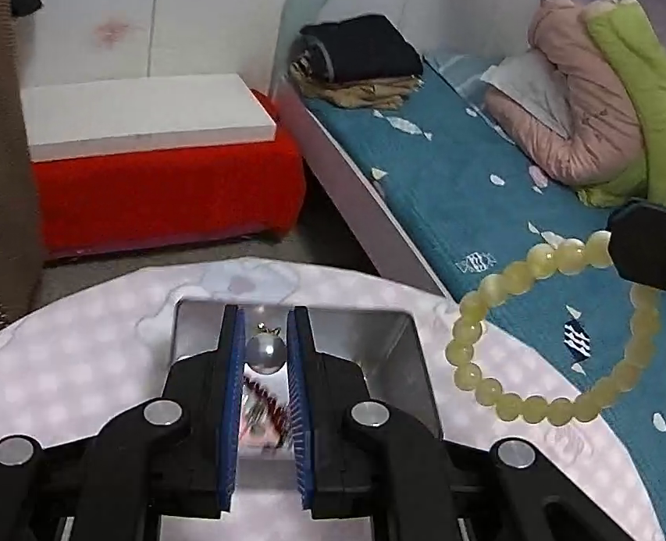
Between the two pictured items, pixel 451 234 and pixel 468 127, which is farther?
pixel 468 127

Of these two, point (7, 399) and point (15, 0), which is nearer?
point (7, 399)

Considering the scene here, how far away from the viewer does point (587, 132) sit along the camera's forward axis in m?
1.118

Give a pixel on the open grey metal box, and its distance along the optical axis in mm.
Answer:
(389, 354), 318 mm

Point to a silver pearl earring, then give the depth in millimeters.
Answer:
(264,351), 130 millimeters

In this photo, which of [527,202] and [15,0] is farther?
[527,202]

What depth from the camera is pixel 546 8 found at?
3.871 ft

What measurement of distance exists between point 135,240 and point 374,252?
23.67 inches

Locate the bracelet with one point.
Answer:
(538, 404)

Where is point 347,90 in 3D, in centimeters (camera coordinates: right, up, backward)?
(4.6, 46.2, -118.3)

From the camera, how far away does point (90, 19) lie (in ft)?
3.244

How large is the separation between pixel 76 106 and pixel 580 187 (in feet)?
4.470

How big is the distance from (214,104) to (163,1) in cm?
31.8

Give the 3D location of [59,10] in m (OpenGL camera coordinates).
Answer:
(-0.677, 0.641, -0.926)

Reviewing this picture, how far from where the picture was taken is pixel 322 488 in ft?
0.240

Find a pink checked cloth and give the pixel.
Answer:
(29, 400)

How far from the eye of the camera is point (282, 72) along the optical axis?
1.320m

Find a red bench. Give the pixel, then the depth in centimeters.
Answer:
(162,174), 104.6 centimeters

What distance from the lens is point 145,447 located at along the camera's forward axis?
7.2 centimetres

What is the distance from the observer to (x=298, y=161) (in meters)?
1.216

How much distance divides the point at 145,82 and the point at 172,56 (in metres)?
0.108

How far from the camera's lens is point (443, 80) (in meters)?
1.518
